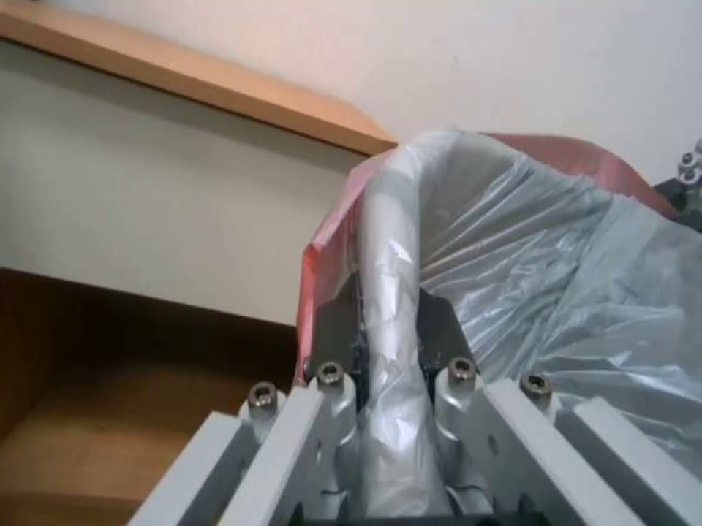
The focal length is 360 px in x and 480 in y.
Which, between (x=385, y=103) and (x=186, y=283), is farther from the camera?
(x=385, y=103)

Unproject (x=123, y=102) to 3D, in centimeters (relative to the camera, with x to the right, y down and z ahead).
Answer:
(-18.5, -10.1, 29.0)

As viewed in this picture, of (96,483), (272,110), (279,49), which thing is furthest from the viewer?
(279,49)

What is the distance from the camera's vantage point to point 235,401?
0.598 metres

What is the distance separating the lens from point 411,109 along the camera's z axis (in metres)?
0.640

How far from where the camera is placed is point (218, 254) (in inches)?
13.57

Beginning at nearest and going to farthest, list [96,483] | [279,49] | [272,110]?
[272,110] → [96,483] → [279,49]

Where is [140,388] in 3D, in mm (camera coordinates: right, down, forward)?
(-330, 144, 562)

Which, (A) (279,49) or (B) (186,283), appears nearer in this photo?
(B) (186,283)

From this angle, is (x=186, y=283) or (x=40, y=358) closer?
(x=186, y=283)

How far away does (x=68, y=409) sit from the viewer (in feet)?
1.631

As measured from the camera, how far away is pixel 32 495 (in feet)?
1.349

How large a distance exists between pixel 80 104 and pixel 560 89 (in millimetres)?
716

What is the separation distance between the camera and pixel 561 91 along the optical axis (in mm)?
645

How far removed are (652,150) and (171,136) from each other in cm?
86.1

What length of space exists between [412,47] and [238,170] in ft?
1.369

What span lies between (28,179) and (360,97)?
466 mm

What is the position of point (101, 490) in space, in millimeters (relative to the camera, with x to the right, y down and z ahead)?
(-306, 207, 436)

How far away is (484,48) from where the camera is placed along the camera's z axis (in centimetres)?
61.9

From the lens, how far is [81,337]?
0.579 metres

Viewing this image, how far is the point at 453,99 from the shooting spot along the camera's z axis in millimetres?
643

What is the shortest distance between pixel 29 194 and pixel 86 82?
0.093 m

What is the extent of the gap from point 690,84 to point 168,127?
891mm
